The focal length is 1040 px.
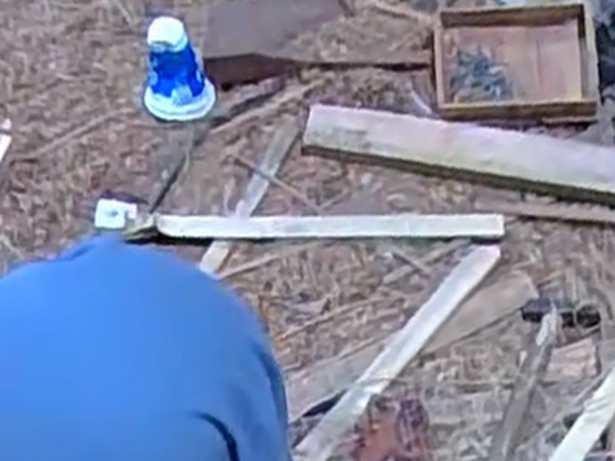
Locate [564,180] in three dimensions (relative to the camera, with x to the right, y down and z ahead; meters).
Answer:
(0.250, -0.049, 0.996)

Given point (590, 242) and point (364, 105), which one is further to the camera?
point (364, 105)

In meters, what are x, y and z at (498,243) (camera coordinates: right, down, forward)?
(0.183, 0.012, 0.988)

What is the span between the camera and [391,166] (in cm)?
102.9

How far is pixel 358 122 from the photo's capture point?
1.04 m

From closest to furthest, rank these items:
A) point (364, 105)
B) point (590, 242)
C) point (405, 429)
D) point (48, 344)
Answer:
point (48, 344) → point (405, 429) → point (590, 242) → point (364, 105)

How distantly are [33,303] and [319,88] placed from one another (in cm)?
72.9

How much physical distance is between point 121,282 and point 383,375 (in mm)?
562

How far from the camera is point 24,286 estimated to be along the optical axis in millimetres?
377

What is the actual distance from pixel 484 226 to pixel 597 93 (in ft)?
0.57

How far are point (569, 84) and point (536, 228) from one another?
145 mm

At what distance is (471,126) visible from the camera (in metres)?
1.01

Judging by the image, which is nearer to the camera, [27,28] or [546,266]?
[546,266]

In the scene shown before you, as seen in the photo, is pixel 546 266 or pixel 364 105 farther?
pixel 364 105

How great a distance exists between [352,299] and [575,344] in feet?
0.68

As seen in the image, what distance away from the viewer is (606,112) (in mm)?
1005

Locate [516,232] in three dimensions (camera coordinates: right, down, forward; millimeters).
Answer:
(202, 2, 990)

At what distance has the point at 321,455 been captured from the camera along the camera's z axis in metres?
0.89

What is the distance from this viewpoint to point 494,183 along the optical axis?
39.33 inches

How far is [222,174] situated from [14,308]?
674mm

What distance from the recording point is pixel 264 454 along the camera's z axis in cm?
39.5

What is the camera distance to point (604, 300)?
0.94 metres

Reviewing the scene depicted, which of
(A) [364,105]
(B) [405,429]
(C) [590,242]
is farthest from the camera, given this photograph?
(A) [364,105]
